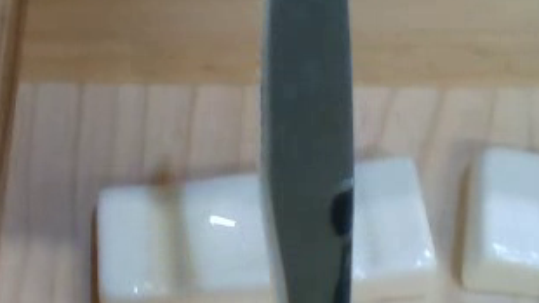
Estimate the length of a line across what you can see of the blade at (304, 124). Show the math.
True size ~ 1.3 cm
Edge pixels: (263, 124), (352, 124)
Size in the image = 352 - 263 = 89 px
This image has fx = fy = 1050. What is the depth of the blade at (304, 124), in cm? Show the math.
Depth = focal length * true size / size in the image = 1050 * 1.3 / 89 = 15.3 cm
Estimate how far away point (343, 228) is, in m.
0.158
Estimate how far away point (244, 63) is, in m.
0.360
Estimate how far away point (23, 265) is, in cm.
35.7
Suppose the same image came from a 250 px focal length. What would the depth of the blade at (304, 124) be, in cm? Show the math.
Depth = focal length * true size / size in the image = 250 * 1.3 / 89 = 3.7 cm
